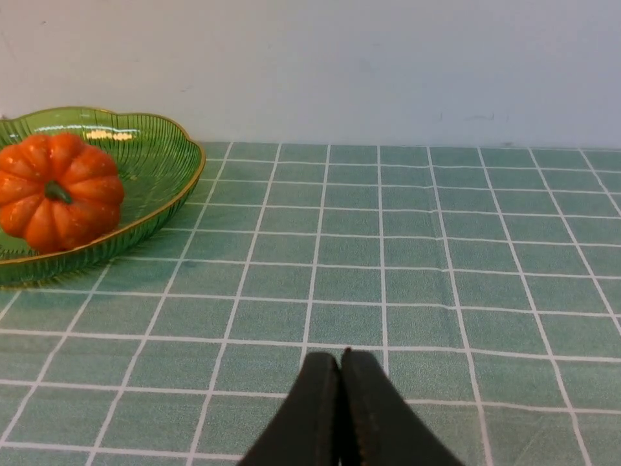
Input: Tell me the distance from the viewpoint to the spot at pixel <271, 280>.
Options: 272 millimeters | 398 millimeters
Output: 398 millimeters
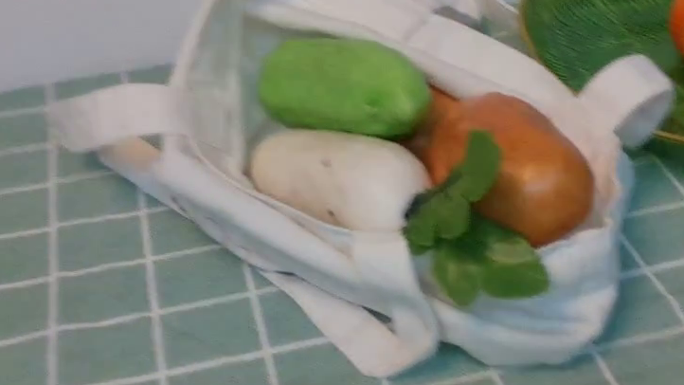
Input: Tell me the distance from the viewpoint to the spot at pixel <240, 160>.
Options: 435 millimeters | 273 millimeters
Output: 435 millimeters
